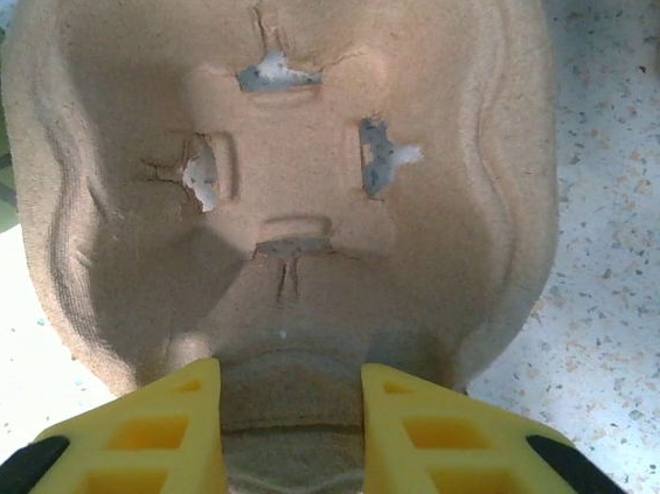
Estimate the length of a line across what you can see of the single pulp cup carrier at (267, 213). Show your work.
Real span ~ 10.2 cm
Edges: (20, 213), (557, 213)
Span in the image = 557 - 20 = 537 px
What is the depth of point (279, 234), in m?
0.129
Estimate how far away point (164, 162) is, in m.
0.114
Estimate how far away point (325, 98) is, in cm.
12.5
